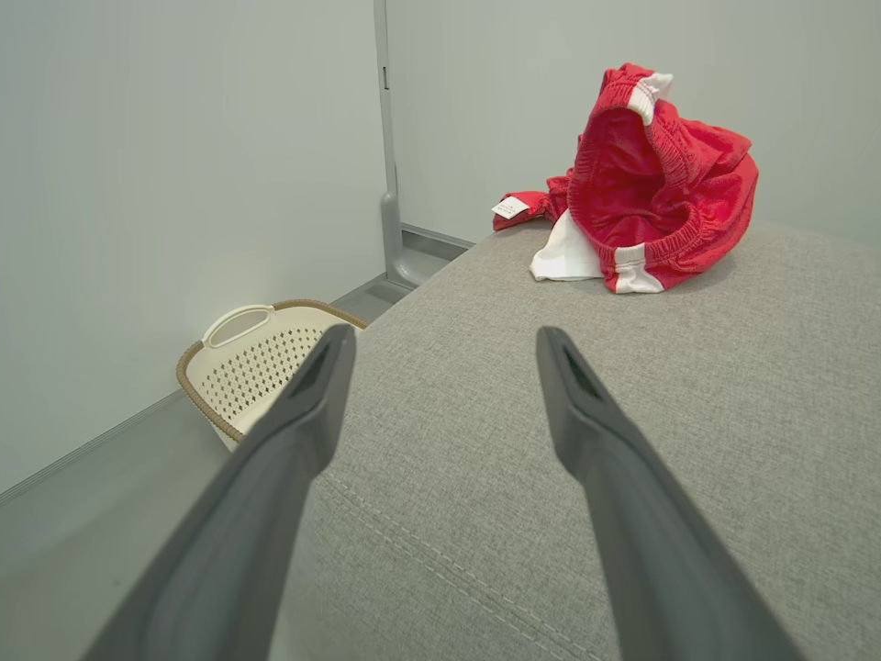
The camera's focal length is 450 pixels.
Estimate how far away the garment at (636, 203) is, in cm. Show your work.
True size ≈ 12.9 cm
Edges: (576, 154), (712, 265)
Size in the image = √((712 − 576)² + (265 − 154)²) = 176 px
Depth = focal length × true size / size in the image = 450 × 12.9 / 176 = 33.0 cm
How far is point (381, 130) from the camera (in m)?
0.80
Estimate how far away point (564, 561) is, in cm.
20.0
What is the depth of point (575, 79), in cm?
79.2
